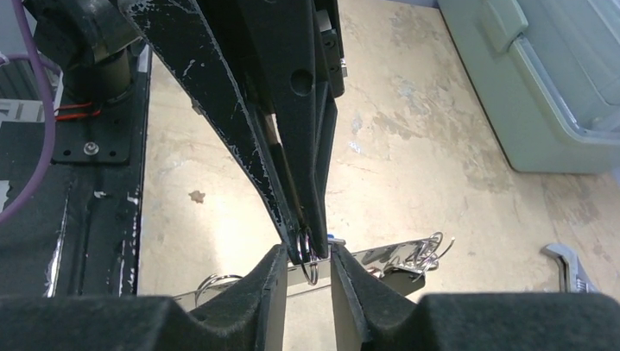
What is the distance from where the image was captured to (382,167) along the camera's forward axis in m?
0.478

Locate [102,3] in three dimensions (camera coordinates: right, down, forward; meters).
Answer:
(-0.170, -0.140, 0.304)

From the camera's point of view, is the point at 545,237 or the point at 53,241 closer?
the point at 53,241

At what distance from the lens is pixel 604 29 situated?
1.368ft

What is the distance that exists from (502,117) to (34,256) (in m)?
0.586

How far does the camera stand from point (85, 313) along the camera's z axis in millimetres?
34

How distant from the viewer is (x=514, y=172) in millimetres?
542

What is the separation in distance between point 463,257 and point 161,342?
0.464 m

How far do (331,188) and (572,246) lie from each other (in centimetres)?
34.7

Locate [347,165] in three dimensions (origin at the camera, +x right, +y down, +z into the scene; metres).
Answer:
(0.047, -0.013, 0.465)

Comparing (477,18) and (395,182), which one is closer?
(395,182)

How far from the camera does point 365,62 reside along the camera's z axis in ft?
1.879

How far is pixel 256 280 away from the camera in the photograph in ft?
0.324

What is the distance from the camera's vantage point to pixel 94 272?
1.081 feet

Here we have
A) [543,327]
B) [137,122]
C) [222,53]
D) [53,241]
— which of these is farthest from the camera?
[137,122]

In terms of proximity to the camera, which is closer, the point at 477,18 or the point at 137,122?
the point at 137,122

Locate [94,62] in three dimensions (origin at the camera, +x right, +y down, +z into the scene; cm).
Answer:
(-18.5, -9.7, 32.0)

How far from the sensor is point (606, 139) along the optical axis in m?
0.453

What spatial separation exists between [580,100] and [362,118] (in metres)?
0.263

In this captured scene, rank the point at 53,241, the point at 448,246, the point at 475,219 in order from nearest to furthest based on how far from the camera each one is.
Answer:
1. the point at 53,241
2. the point at 448,246
3. the point at 475,219

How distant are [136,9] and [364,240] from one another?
1.167 feet

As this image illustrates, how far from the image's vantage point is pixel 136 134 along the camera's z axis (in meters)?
0.403

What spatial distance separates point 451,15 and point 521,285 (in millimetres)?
468
